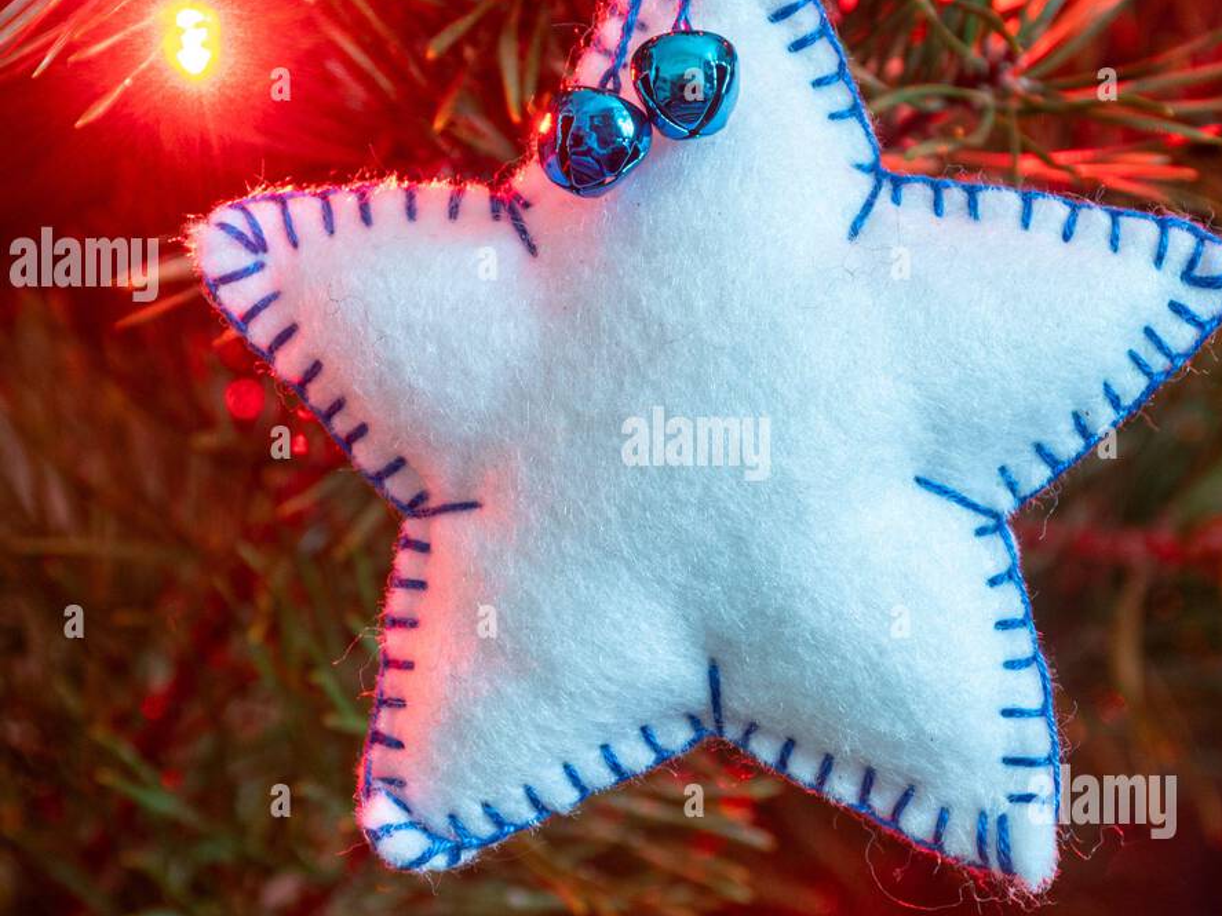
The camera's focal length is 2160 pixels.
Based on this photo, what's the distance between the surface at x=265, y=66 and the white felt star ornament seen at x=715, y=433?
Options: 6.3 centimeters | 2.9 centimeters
6.3 centimeters
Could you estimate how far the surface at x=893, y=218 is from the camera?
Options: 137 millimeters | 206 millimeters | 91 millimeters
206 millimeters
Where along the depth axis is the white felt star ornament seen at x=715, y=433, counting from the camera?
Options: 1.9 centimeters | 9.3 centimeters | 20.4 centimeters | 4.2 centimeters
20.4 centimeters
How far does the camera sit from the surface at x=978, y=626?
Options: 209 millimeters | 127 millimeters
209 millimeters
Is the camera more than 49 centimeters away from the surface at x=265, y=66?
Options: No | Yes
No
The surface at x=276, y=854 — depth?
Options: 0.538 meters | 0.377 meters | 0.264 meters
0.264 meters
